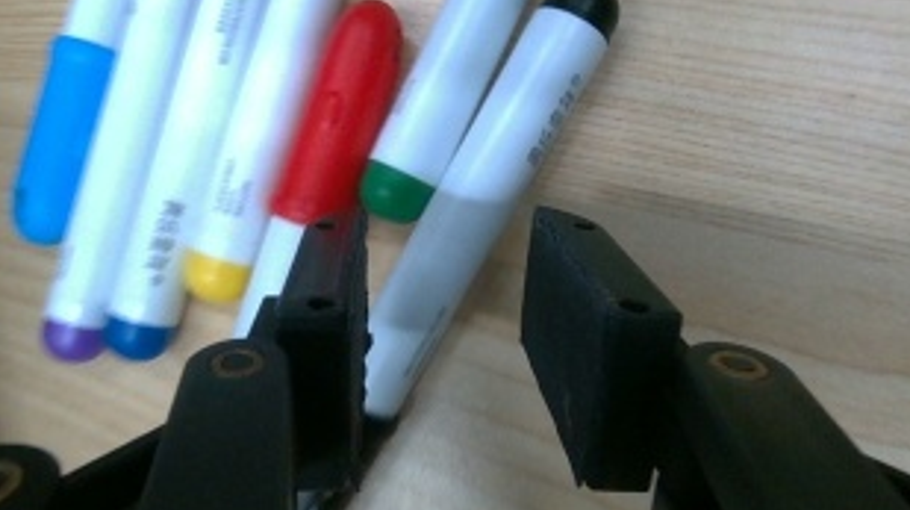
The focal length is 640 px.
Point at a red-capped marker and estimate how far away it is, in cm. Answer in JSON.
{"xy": [357, 75], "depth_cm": 12.5}
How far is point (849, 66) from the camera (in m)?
0.11
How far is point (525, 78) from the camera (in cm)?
11.6
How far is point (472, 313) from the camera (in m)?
0.13
